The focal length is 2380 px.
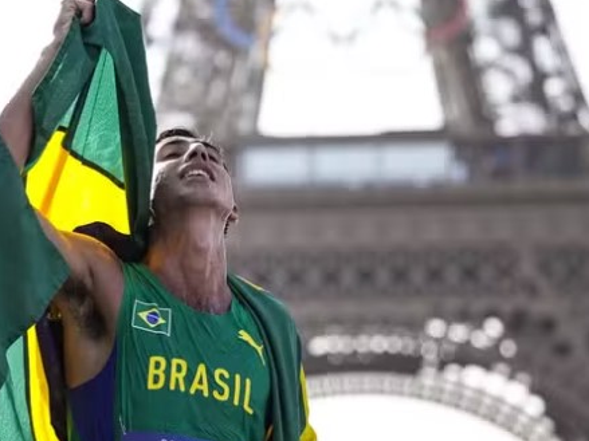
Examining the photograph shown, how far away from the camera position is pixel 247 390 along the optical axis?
4.78 metres

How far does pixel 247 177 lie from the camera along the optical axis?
46149 mm

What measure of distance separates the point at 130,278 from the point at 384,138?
139 ft

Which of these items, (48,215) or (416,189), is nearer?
(48,215)

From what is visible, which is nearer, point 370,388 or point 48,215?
point 48,215

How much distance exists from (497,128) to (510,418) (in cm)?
797

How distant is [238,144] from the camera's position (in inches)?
1820

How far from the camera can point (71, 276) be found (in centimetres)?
466

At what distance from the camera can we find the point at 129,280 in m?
4.77

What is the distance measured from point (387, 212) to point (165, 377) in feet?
136

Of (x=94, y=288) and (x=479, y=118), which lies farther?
(x=479, y=118)

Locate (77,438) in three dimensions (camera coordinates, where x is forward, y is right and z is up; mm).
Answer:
(4716, -431, -434)

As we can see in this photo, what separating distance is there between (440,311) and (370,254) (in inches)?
68.7

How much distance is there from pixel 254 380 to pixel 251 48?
4295cm

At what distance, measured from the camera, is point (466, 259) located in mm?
45777

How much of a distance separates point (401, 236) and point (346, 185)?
5.56ft

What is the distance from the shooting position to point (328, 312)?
4589 cm

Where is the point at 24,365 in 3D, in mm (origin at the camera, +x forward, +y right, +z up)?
(4779, -543, -292)

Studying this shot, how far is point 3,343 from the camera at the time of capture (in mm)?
4462

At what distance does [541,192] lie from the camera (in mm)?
44784

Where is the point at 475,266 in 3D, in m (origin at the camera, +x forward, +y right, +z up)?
(45.78, 3.47, -0.87)
